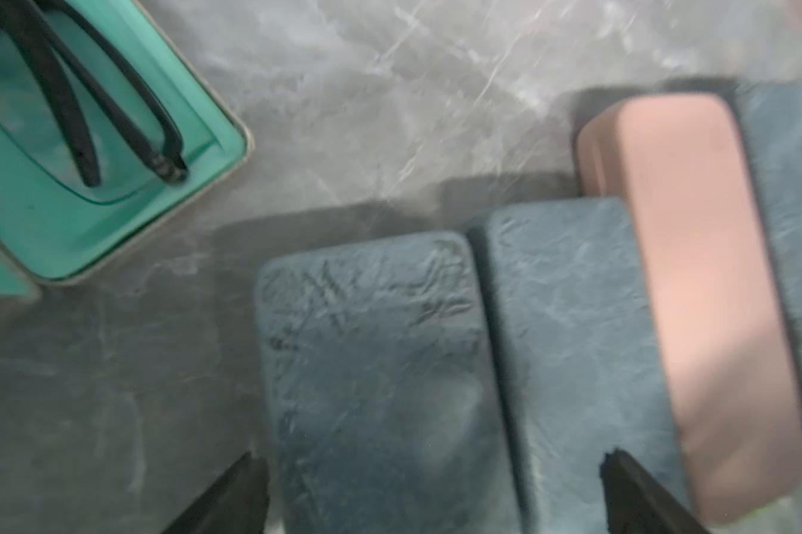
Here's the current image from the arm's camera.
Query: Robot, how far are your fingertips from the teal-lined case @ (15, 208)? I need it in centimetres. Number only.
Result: 13.5
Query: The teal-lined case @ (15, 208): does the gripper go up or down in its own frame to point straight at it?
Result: up
